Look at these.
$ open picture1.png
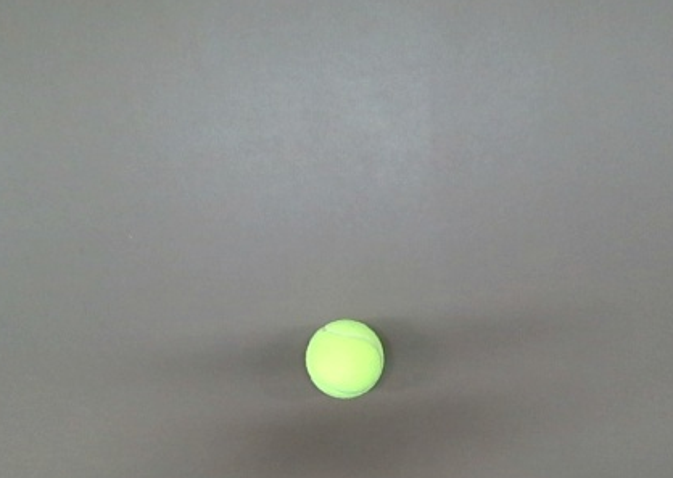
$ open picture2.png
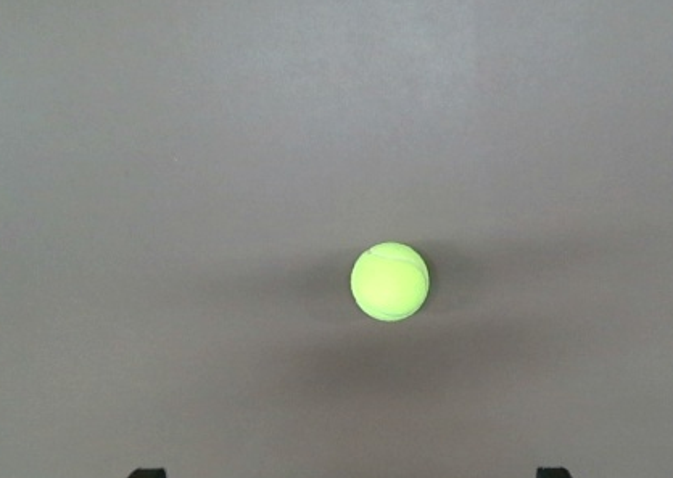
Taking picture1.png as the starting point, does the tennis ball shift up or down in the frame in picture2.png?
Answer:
Up
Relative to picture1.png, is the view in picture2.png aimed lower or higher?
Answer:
Lower
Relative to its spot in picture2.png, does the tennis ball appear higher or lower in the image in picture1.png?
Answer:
Lower
